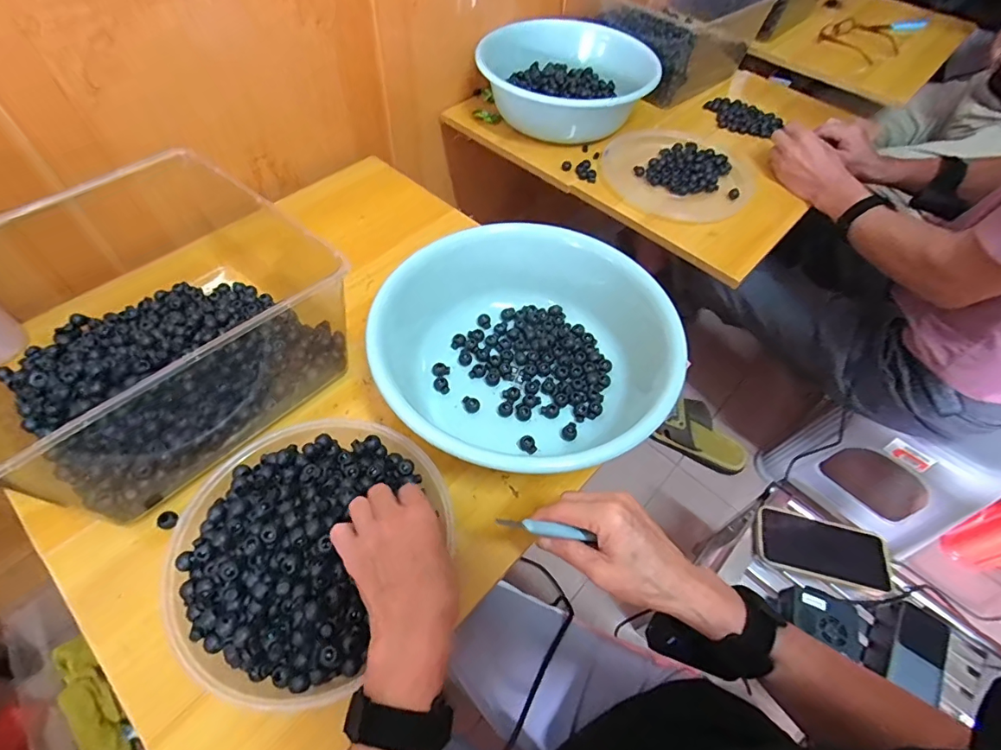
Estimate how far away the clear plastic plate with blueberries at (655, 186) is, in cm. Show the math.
Edges: (600, 153), (750, 198)
True span across the line of sight ≈ 25.7 cm
Span in pixels = √((750 - 600)² + (198 - 153)²) = 157 px
Focal length ≈ 490 px
Depth = focal length × true span / span in pixels = 490 × 25.7 / 157 = 80.2 cm
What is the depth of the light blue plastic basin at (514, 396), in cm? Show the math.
Edges: (364, 347), (687, 347)
True span across the line of sight ≈ 34.0 cm
Span in pixels = 687 - 364 = 323 px
Depth = focal length × true span / span in pixels = 490 × 34.0 / 323 = 51.6 cm
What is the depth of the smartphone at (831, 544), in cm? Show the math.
Edges: (753, 532), (888, 567)
True span across the line of sight ≈ 18.5 cm
Span in pixels = √((888 - 753)² + (567 - 532)²) = 139 px
Depth = focal length × true span / span in pixels = 490 × 18.5 / 139 = 65.2 cm
